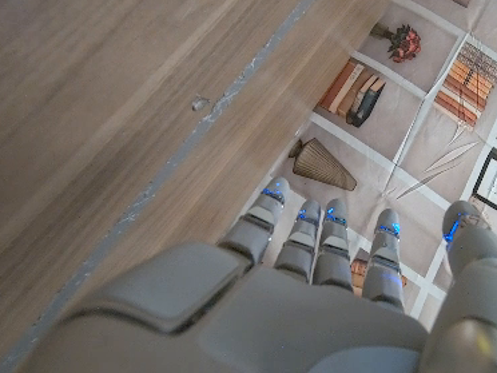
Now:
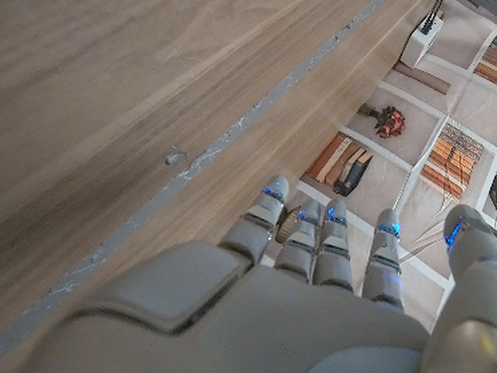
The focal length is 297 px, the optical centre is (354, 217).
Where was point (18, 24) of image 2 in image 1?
[74, 11]
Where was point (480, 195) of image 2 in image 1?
[495, 122]
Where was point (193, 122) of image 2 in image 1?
[211, 69]
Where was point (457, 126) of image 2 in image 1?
[477, 45]
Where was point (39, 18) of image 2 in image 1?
[87, 2]
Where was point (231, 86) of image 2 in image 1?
[242, 29]
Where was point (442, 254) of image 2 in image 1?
[452, 182]
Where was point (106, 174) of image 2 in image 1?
[148, 124]
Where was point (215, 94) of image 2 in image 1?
[228, 40]
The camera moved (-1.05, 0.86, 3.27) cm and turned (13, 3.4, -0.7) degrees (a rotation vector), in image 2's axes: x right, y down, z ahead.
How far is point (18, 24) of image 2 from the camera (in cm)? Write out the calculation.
In image 1: (74, 11)
Lens distortion: small, but non-square pixels can throw off triangulation
Depth: about 10.5 cm
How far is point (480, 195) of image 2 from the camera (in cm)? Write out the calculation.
In image 1: (495, 122)
Lens distortion: small, but non-square pixels can throw off triangulation
Depth: about 66.4 cm
